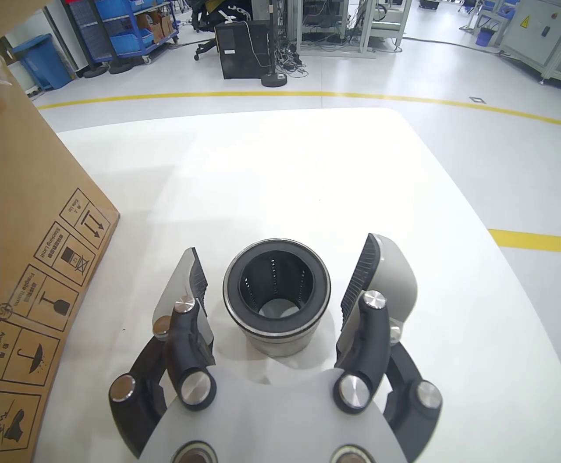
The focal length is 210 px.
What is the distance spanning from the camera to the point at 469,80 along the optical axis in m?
1.921

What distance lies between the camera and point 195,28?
2.464 metres

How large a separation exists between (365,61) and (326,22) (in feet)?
4.108

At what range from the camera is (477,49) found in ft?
8.392

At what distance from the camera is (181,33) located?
11.712ft

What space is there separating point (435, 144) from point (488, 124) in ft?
1.975

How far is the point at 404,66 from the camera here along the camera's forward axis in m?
2.157

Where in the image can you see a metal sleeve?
(276,339)

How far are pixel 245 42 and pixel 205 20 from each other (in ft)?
3.490

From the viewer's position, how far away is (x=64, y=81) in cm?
251.3

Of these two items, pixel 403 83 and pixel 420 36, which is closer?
pixel 403 83

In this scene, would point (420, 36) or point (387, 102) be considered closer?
point (387, 102)

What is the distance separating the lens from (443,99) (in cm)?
168.2

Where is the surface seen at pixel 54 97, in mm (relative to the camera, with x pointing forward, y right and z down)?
(2324, -2732, -1744)

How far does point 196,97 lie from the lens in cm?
192.5

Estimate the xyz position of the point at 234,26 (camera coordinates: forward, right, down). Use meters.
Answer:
(1.839, -0.402, -1.986)

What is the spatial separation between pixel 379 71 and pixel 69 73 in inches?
154.14
